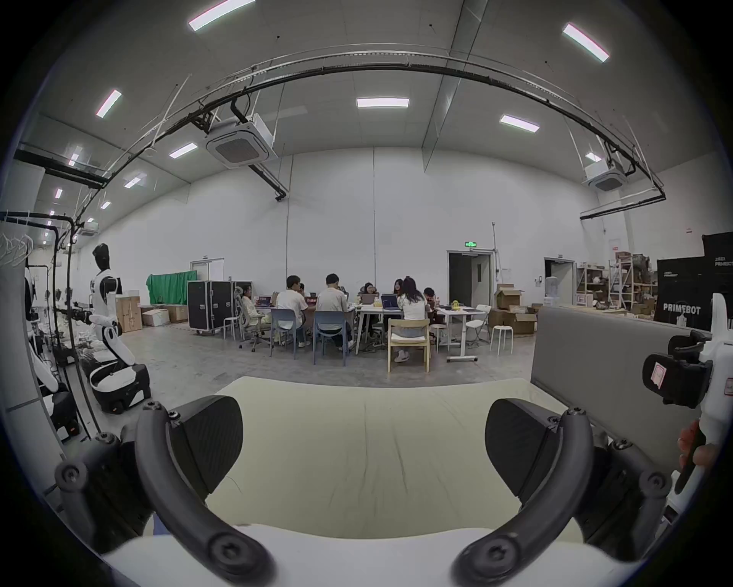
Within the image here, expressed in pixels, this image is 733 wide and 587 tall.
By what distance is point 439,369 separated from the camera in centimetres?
278.3

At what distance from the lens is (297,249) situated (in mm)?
6089

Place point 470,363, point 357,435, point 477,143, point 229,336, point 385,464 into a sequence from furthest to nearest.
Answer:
point 477,143, point 229,336, point 470,363, point 357,435, point 385,464

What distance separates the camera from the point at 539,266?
5808mm

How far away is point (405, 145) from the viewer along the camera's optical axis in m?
5.744

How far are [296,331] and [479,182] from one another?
675.1 cm

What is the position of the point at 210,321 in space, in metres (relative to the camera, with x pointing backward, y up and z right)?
(-4.188, -0.632, -3.648)

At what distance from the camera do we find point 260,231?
20.069ft

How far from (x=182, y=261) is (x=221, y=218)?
2416mm

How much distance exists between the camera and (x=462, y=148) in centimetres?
555.8

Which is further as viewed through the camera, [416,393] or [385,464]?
[416,393]

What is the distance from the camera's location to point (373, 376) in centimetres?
261.6

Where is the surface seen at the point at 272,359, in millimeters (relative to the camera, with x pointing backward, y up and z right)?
(-3126, -1031, -1485)

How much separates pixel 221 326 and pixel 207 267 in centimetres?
308.9

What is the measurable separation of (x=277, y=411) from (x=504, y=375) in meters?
2.672

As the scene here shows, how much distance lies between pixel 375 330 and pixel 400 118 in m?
5.493

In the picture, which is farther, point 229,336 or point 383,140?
point 383,140

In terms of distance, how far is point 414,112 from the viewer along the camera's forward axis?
4.156 metres

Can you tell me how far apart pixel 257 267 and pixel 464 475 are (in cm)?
691.6

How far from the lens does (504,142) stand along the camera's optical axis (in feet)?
15.631

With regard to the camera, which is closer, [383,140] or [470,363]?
[470,363]

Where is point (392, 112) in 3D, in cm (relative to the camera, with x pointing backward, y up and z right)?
(-424.9, 461.8, 65.3)

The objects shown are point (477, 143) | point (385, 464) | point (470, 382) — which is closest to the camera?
point (385, 464)
